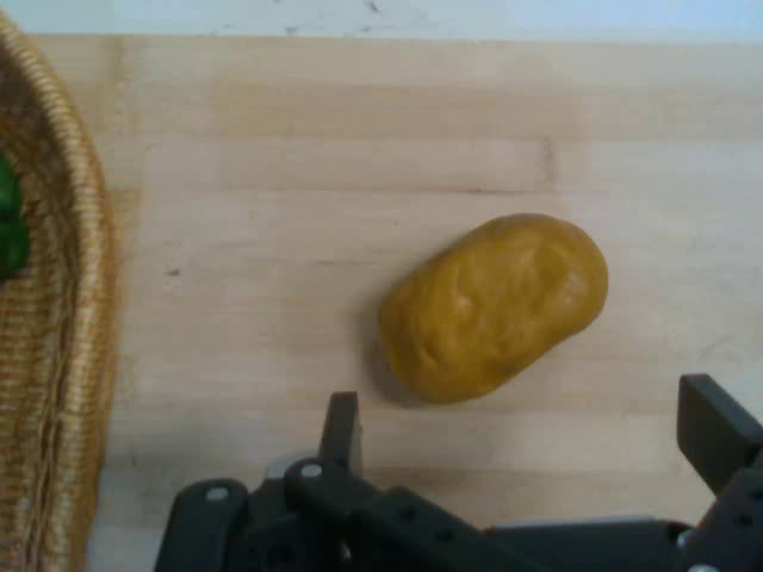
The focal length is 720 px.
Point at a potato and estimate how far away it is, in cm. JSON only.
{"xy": [495, 304], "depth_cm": 25.8}
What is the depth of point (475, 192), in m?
0.308
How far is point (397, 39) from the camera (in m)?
0.315
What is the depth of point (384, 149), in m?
0.309
